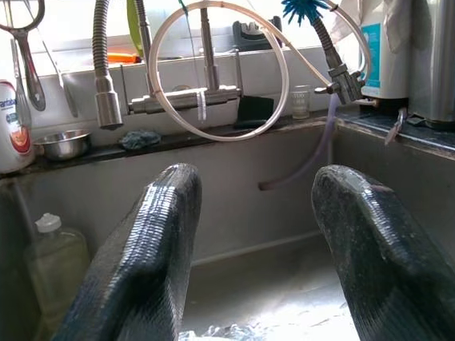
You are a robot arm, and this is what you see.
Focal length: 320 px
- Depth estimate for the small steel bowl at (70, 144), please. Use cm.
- about 48.9 cm
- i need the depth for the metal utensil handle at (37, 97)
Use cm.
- about 50.3 cm
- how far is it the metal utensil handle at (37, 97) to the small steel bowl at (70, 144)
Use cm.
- about 10.0 cm
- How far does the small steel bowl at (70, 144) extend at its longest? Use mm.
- about 86 mm
